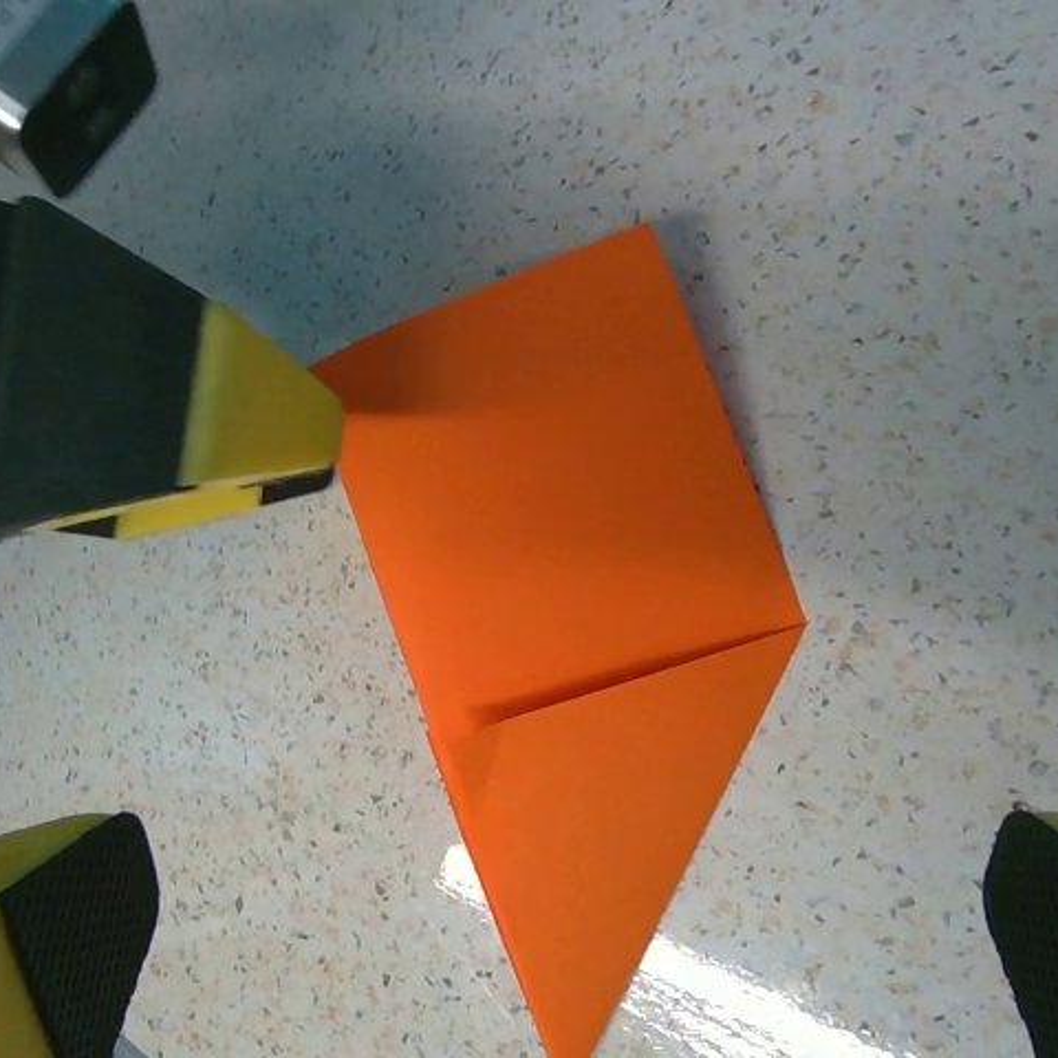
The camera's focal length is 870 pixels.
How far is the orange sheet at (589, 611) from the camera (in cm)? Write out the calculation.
True size ~ 15.3 cm
Opposite edges: (469, 297), (686, 863)
Size in the image = sqrt((686 - 469)**2 + (863 - 297)**2) = 606 px
Depth = focal length * true size / size in the image = 870 * 15.3 / 606 = 22.0 cm
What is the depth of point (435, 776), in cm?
24.8
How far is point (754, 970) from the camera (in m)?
0.20
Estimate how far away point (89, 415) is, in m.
0.15
